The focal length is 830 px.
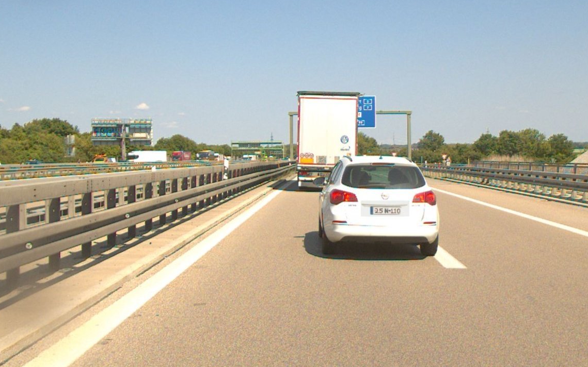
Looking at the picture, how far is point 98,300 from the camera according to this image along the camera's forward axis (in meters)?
8.52

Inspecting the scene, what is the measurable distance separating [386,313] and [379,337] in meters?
1.04

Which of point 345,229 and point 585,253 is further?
point 585,253

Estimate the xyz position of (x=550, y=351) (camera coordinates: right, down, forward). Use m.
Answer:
(2.05, 1.28, 6.64)

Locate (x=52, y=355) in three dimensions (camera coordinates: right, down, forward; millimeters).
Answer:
(-1809, 1232, 6374)

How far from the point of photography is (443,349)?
6604 mm

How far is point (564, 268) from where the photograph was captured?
1140 cm

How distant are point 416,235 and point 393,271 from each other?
25.4 inches

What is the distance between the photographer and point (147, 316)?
7.91 metres

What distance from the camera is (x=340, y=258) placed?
1211 centimetres

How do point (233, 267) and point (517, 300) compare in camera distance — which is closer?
point (517, 300)

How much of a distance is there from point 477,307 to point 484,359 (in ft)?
6.98

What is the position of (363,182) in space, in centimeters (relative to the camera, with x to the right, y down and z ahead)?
(96, -2, 1148)

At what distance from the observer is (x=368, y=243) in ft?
37.3

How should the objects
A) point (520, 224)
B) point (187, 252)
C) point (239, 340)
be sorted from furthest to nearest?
point (520, 224) > point (187, 252) > point (239, 340)

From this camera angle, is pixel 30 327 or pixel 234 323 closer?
pixel 30 327

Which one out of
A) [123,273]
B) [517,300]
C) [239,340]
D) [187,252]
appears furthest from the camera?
[187,252]

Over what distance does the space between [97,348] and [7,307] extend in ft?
5.66

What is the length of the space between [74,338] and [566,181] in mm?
25598

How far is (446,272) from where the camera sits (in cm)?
1116

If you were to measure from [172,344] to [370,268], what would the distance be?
482cm

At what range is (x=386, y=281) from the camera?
1019 cm

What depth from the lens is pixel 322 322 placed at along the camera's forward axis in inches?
299
